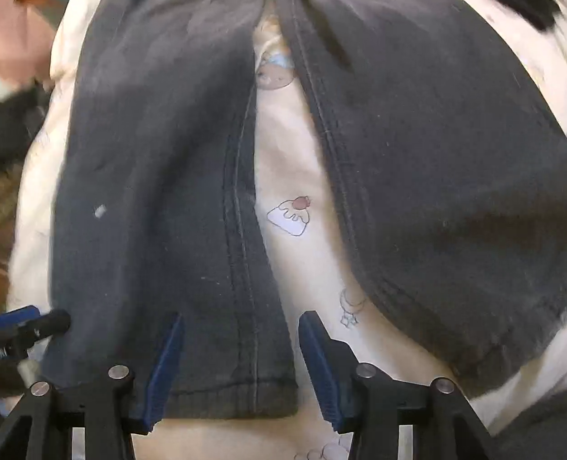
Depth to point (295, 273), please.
16.4 centimetres
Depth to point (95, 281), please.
16.6 centimetres
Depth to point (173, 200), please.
17.7 centimetres
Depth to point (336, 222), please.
17.1 centimetres
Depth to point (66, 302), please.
16.6 centimetres
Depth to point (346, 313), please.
14.8 centimetres
